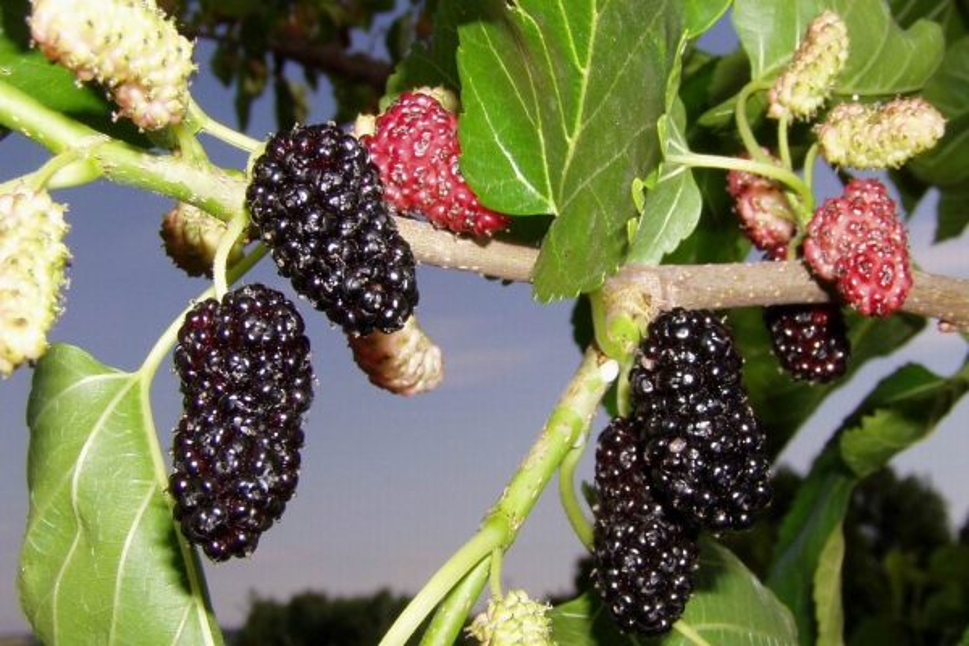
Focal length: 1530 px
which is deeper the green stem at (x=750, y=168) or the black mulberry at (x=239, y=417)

the green stem

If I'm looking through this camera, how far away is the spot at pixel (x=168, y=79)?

5.7 in

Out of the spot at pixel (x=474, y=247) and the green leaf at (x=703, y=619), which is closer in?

the spot at pixel (x=474, y=247)

